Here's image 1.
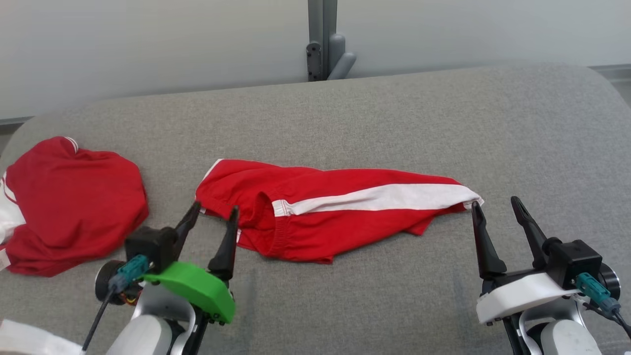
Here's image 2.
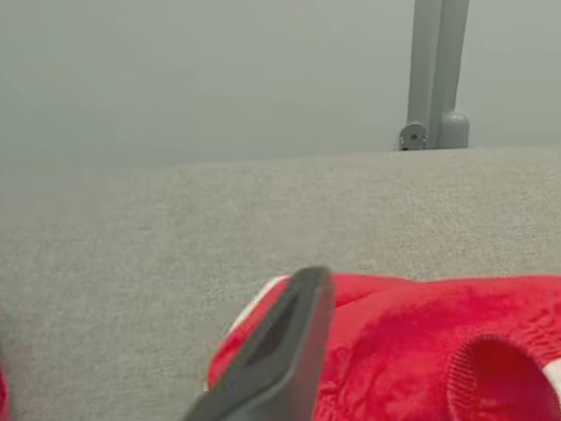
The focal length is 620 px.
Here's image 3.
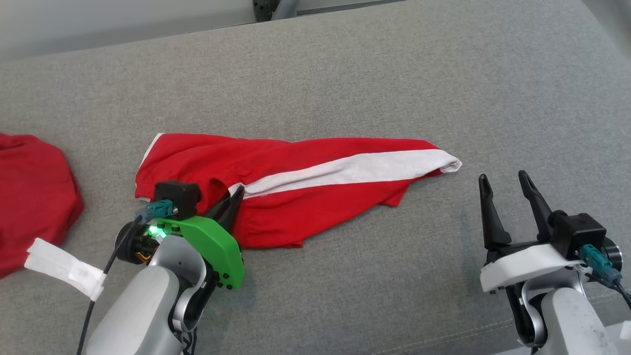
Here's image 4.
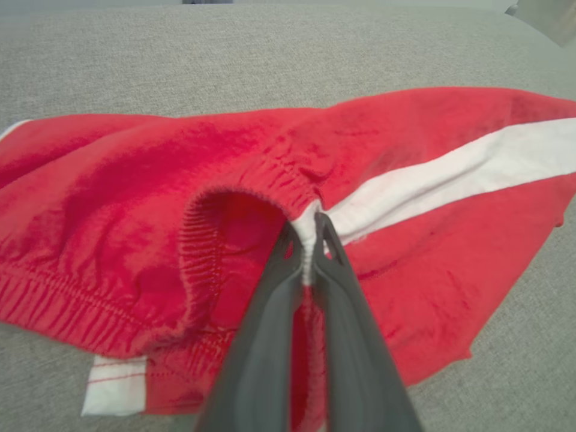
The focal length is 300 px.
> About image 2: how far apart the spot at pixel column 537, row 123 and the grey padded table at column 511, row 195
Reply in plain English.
About 18 inches apart.
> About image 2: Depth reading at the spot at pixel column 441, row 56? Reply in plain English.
Approximately 29 inches.
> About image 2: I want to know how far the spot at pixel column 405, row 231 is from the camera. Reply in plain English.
About 14 inches from the camera.
